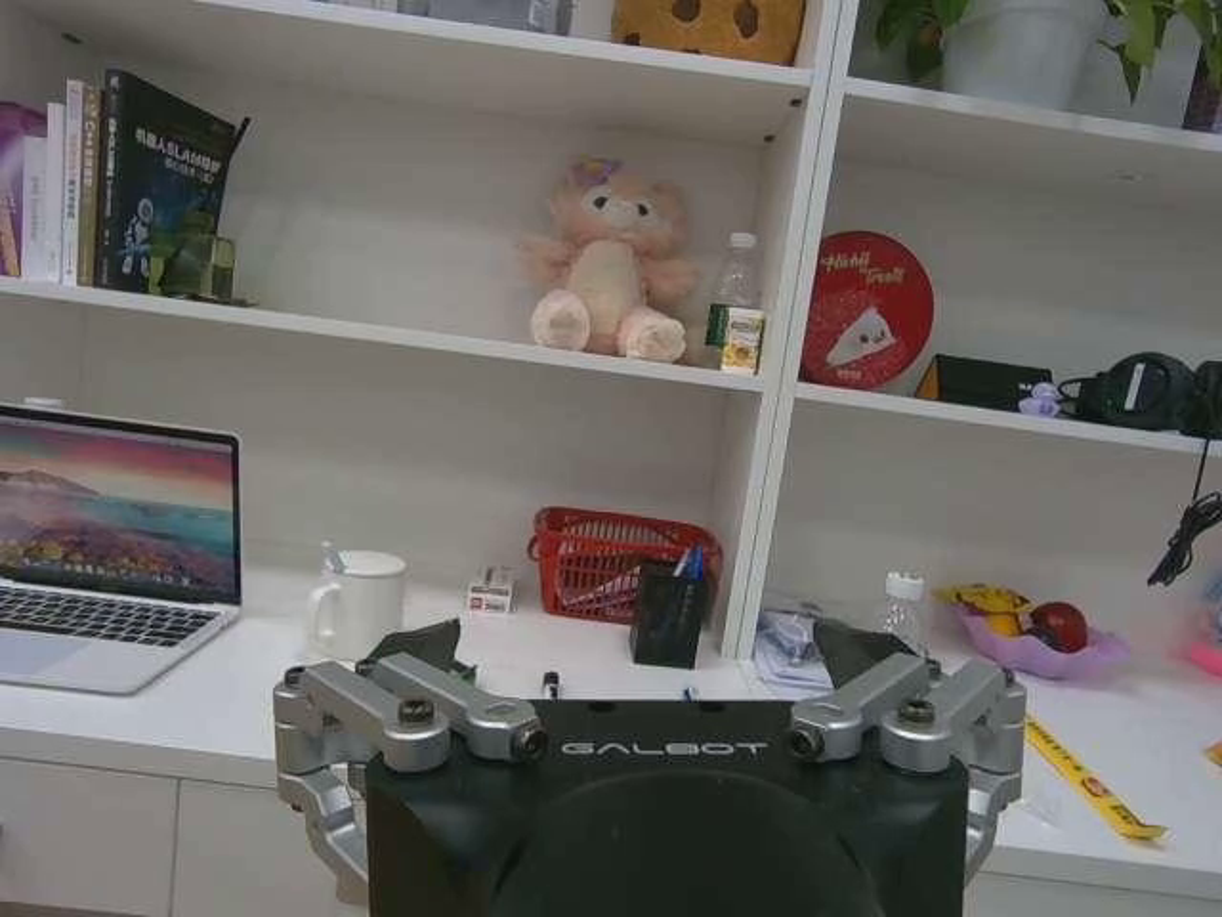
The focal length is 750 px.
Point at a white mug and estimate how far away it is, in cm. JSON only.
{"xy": [358, 602], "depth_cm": 76.5}
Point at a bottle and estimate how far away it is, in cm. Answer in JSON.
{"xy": [736, 291], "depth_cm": 96.5}
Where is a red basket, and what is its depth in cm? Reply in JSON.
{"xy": [587, 553], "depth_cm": 96.0}
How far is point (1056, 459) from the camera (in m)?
1.147
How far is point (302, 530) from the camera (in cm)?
114.7
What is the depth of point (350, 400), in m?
1.122
